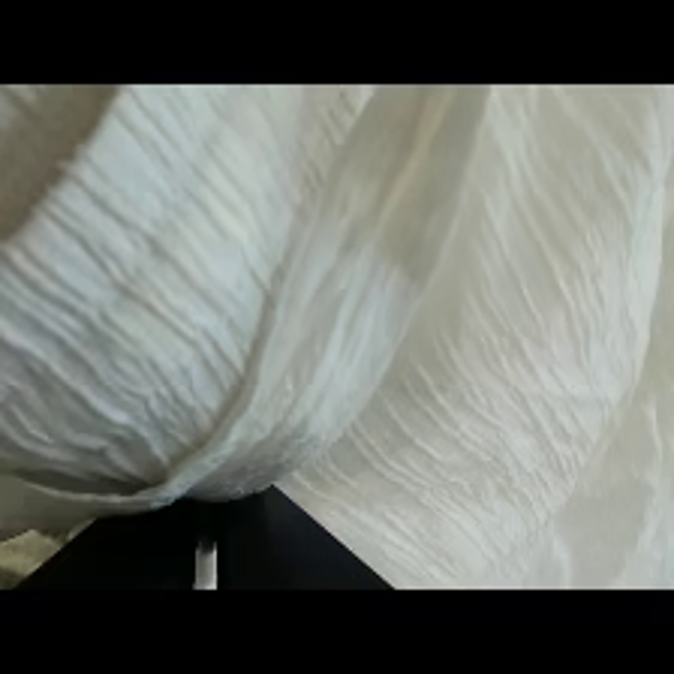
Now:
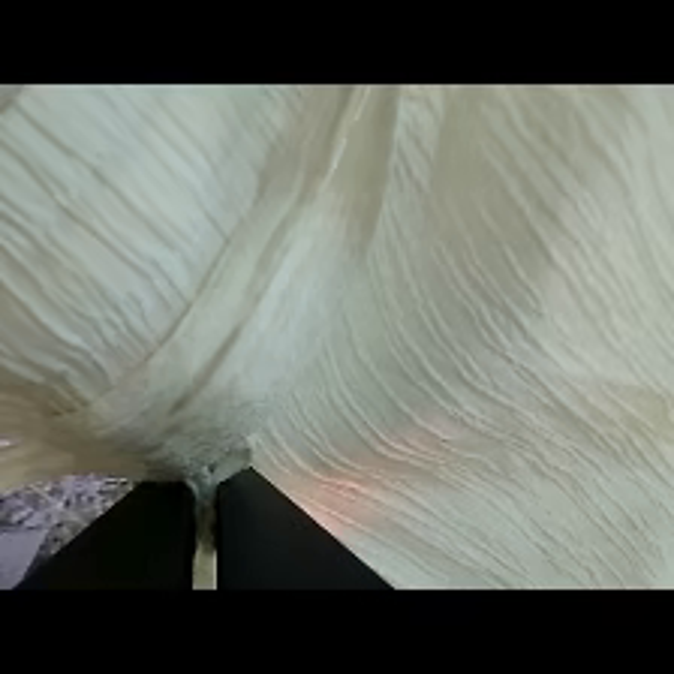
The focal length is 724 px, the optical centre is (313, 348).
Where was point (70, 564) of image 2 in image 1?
on the gripper
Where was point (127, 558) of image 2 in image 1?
on the gripper
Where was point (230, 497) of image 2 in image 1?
on the gripper
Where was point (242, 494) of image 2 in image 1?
on the gripper
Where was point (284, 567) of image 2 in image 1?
on the gripper
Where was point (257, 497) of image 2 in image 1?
on the gripper
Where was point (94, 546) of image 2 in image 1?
on the gripper
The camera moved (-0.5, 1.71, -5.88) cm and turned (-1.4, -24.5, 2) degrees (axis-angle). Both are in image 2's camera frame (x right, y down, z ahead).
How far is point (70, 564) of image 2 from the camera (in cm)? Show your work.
Match in image 1: it moves with the camera, so can't triangulate
Depth ≈ 10.3 cm
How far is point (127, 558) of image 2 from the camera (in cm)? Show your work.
Match in image 1: it moves with the camera, so can't triangulate
Depth ≈ 10.6 cm
